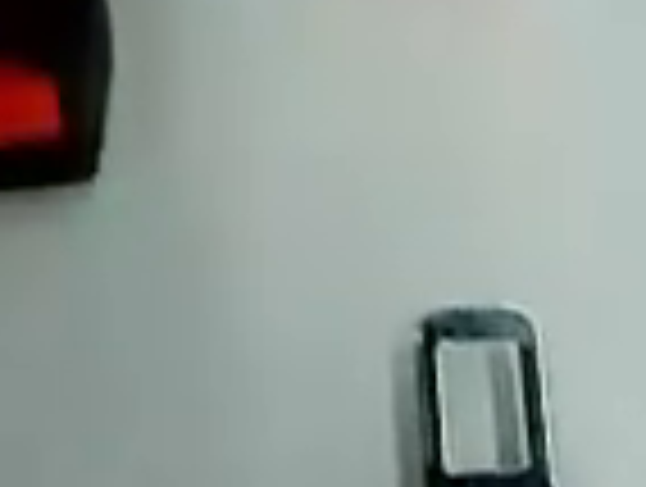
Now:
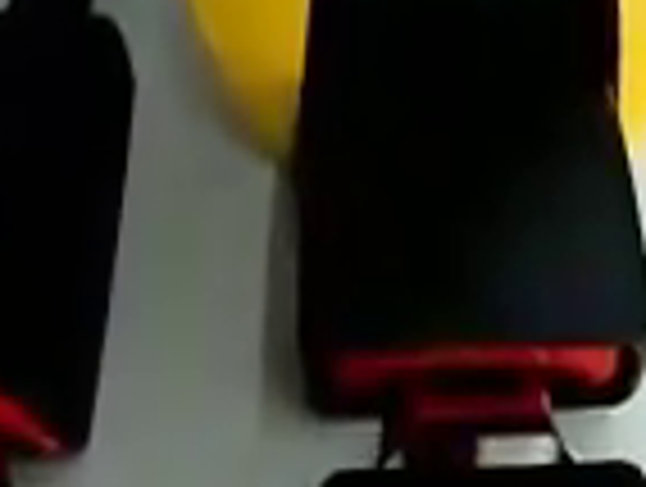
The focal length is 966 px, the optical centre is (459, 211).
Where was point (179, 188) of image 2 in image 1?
out of view
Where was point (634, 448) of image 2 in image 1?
out of view
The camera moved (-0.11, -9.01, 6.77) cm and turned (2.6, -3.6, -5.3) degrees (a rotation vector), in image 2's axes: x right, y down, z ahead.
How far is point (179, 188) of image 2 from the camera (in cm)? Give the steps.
Match in image 1: out of view, so can't triangulate
Depth by eye ≈ 16.5 cm
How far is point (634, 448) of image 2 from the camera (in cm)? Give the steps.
Match in image 1: out of view, so can't triangulate
Depth by eye ≈ 14.9 cm
